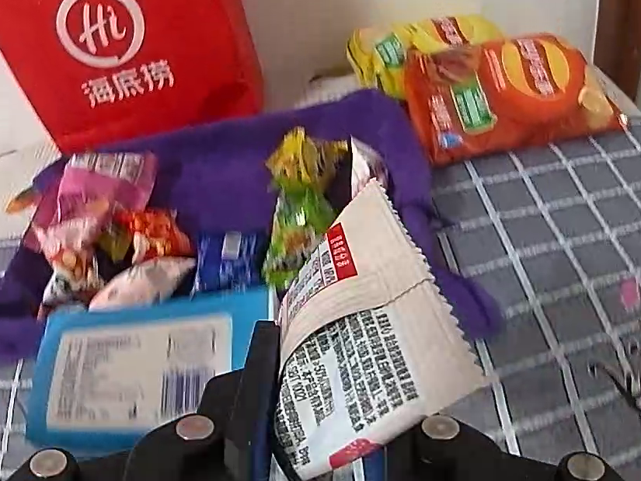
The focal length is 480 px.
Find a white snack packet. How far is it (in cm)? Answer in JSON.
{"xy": [374, 346], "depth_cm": 7.7}
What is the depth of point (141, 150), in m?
0.435
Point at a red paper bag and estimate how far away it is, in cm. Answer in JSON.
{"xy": [111, 7], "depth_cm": 35.4}
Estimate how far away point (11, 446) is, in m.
0.264
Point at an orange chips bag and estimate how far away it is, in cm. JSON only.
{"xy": [517, 91], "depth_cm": 36.9}
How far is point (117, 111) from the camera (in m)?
0.434
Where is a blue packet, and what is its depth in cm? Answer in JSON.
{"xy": [228, 259], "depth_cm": 33.2}
